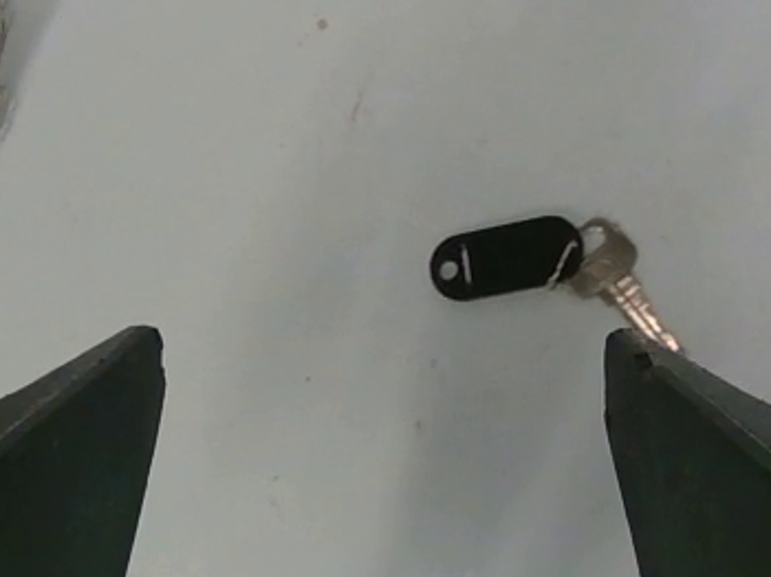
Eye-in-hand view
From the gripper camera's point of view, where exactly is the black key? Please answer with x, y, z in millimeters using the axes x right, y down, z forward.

46, 1, 266

